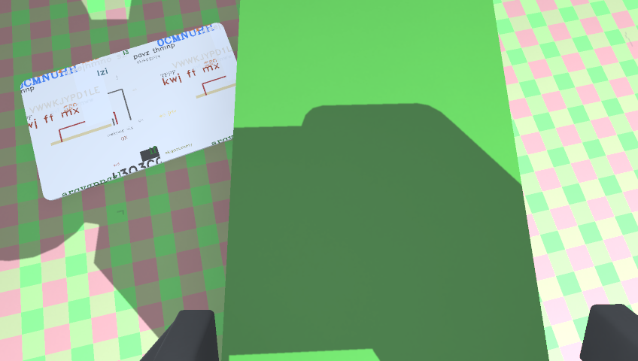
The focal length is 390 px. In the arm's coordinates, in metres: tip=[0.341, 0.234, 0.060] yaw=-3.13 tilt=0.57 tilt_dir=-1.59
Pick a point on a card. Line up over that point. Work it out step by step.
Card: pixel (131, 110)
Spot straight below the gripper: (370, 320)
Gap right in the image ≈ -0.094 m
Gap up in the image ≈ 0.082 m
Image right, in the arm's axes = (cos(yaw), sin(yaw)) = (cos(-3.13), sin(-3.13)) = (-1.000, -0.012)
Image up, in the arm's axes = (-sin(yaw), cos(yaw)) = (0.012, -1.000)
Move = gap right × image right + gap up × image up = -0.094 × (-1.000, -0.012) + 0.082 × (0.012, -1.000) = (0.095, -0.081) m
Goal = tip + move = (0.341, 0.234) + (0.095, -0.081) = (0.436, 0.153) m
Length of the move = √(0.095² + (-0.081)²) = 0.125 m
Already lined up (within 0.02 m)? 0.125 ≥ 0.02, so no
